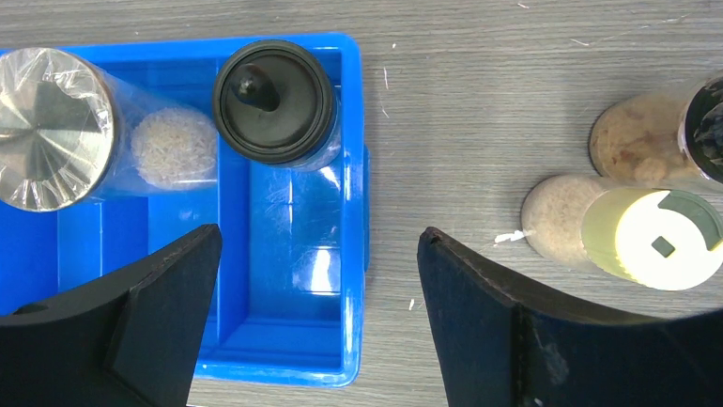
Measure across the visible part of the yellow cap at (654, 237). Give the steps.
True size ~ 4.5 cm
Opposite edges: (651, 287), (657, 190)
Size in the image = sqrt((657 - 651)**2 + (287 - 190)**2) = 97 px
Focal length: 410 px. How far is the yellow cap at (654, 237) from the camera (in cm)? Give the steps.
Depth = focal length * true size / size in the image = 410 * 4.5 / 97 = 19.0 cm
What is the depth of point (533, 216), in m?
0.273
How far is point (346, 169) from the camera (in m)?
0.226
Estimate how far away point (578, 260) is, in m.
0.234
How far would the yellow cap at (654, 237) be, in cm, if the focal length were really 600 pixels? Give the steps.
Depth = focal length * true size / size in the image = 600 * 4.5 / 97 = 27.8 cm
